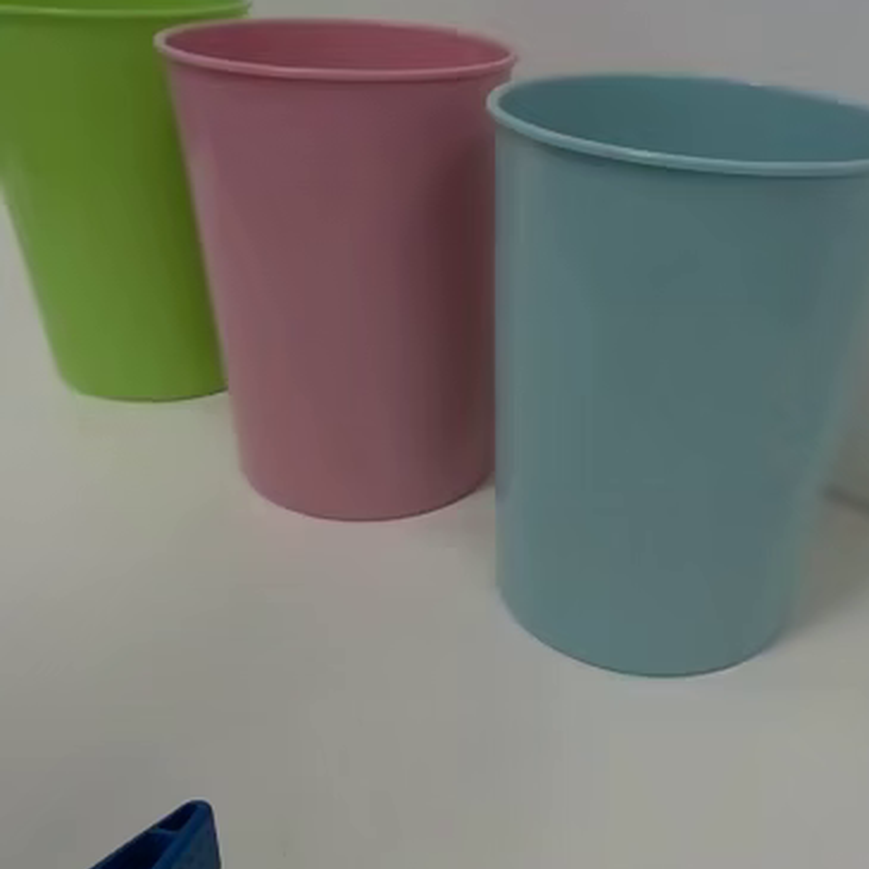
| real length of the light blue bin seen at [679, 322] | 0.264 metres |
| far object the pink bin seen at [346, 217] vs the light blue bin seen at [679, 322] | the pink bin |
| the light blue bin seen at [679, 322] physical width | 0.137 metres |
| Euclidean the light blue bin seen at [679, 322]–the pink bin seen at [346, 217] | 0.176 metres |
